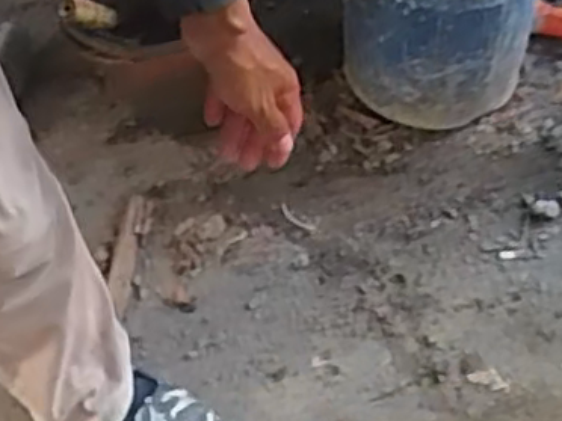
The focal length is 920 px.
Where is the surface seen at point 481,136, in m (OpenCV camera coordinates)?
(0.314, -0.117, 1.414)

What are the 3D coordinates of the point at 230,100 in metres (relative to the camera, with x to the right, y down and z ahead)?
(-0.040, -0.090, 0.742)

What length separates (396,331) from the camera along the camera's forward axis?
48.67 inches

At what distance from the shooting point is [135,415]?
43.86 inches

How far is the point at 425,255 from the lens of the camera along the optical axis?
51.18 inches

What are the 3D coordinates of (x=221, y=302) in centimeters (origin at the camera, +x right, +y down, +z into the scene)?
(-8.0, 12.4, 129.2)

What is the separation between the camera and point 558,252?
1.277 metres

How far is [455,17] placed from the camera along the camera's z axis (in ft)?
4.009

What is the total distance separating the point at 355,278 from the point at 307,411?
20.3 cm

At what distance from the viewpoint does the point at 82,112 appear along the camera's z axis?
60.78 inches

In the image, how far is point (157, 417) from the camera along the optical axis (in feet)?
3.681

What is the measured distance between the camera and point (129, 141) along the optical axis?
148.3cm

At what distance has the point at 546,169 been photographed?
4.467 ft
